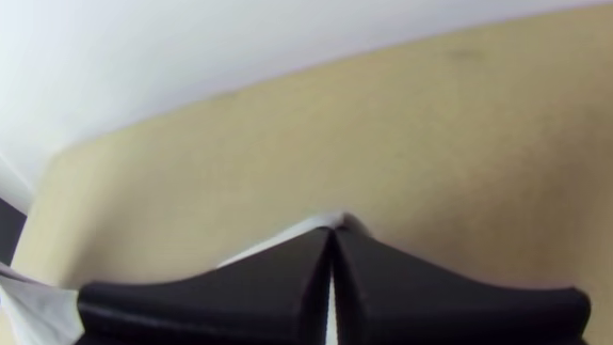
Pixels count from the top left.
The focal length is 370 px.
**What's the distance to pixel x=239, y=96 from the camera position? No need to be exact. Reply in plain English.**
About 47 cm from the camera.

**depth from camera for pixel x=520, y=166
No need to be exact. Reply in plain English.**
I'd estimate 24 cm.

**More than 20 cm between the camera and pixel x=281, y=226? Yes or no?**
yes

**In this picture, how far from the camera is pixel x=490, y=190? No need to be exact. Reply in plain English.**
Close to 25 cm.

**Work out how far pixel x=292, y=130 is from pixel x=520, y=166. No need to be exact. Reply in plain English.**
That's roughly 23 cm.

**If I'm looking through this camera, how far away is pixel x=350, y=176? No need to be exact. Reply in plain English.**
The depth is 32 cm.

